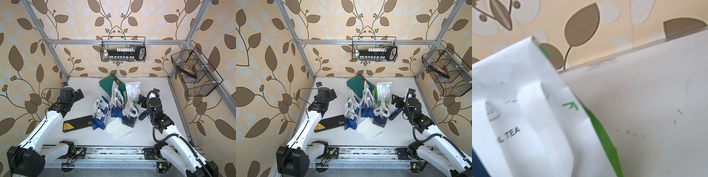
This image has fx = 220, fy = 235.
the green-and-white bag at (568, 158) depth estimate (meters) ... 0.22
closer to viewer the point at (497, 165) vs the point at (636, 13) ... point at (497, 165)
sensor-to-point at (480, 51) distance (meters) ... 0.57
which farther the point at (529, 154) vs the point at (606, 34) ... point at (606, 34)
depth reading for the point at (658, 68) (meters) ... 0.50
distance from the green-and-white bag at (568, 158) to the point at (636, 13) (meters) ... 0.40
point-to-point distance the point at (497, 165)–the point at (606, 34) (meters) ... 0.42
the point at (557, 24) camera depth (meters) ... 0.53
